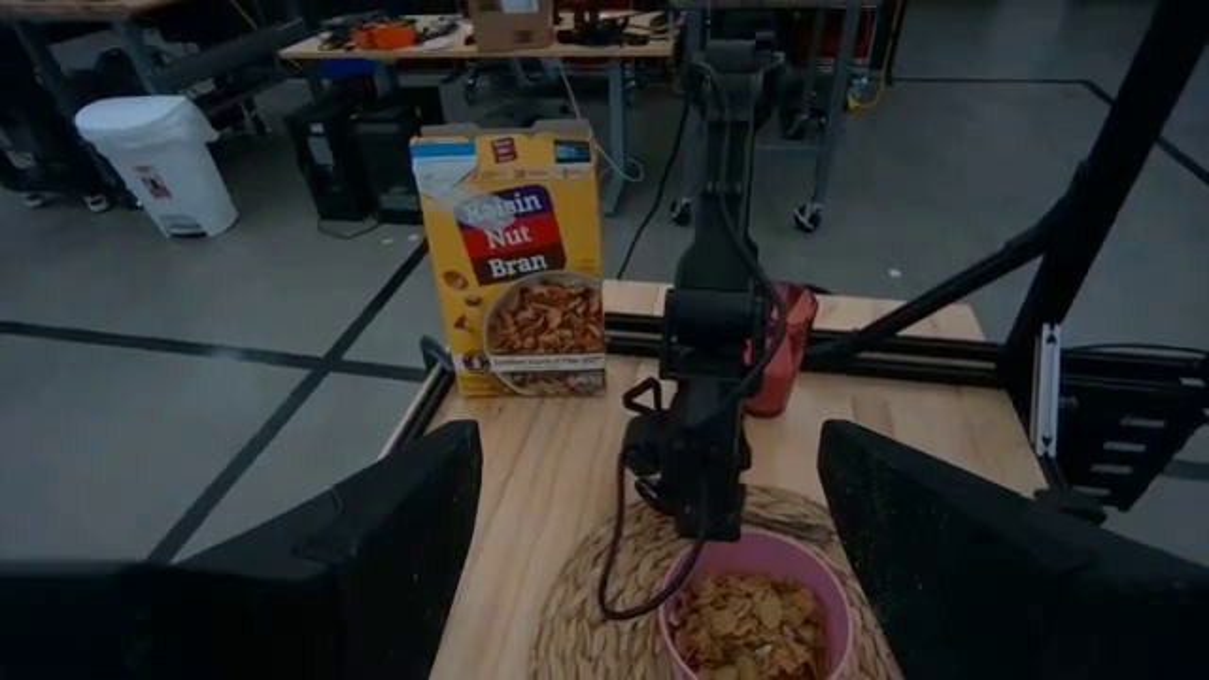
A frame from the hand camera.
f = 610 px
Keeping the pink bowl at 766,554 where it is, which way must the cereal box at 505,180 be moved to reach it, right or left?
right

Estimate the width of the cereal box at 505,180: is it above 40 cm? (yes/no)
no

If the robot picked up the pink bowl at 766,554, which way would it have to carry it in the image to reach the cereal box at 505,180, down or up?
up

